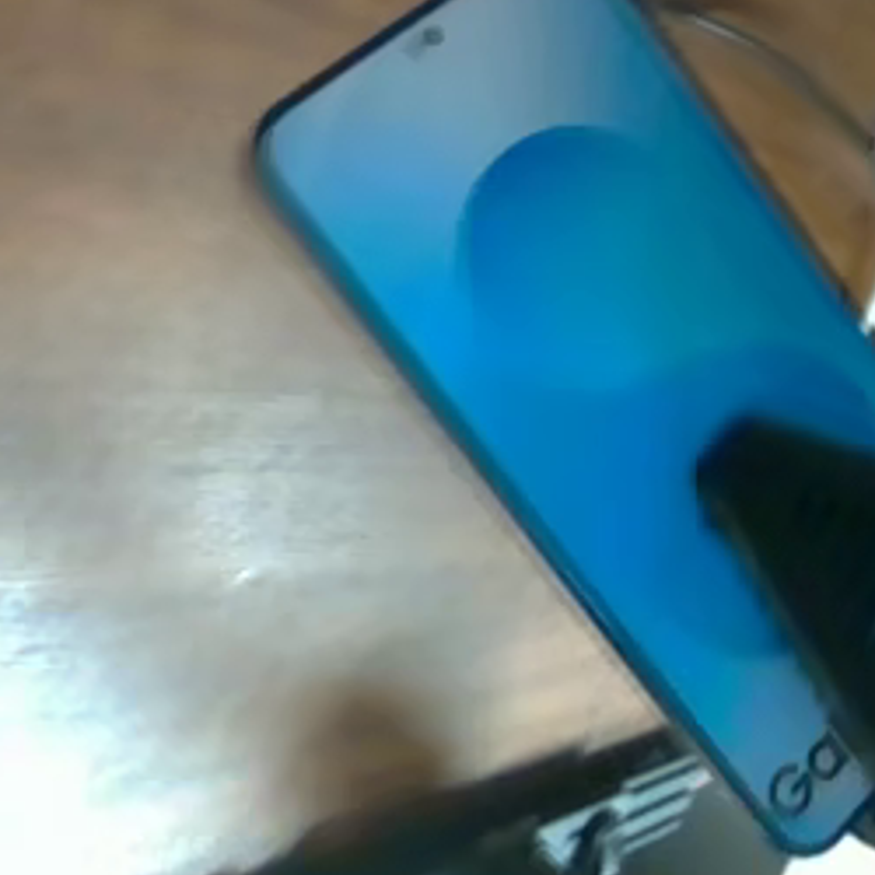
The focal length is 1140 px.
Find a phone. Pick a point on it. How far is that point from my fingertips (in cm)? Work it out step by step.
Where the fingertips would meet: at (464, 807), depth ~ 9.5 cm
Phone: at (554, 239), depth ~ 19.3 cm
Ahead = object depth - fingertip depth = 19.3 - 9.5 = 9.8 cm
Right of the fingertips ~ 1.4 cm
Down from the fingertips ~ -6.2 cm
Straight-line distance = sqrt(ahead**2 + right**2 + down**2) = sqrt(9.8**2 + 1.4**2 + (-6.2)**2) = 11.7 cm
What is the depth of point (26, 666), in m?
0.32
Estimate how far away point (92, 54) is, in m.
0.26
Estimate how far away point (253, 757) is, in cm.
41.4
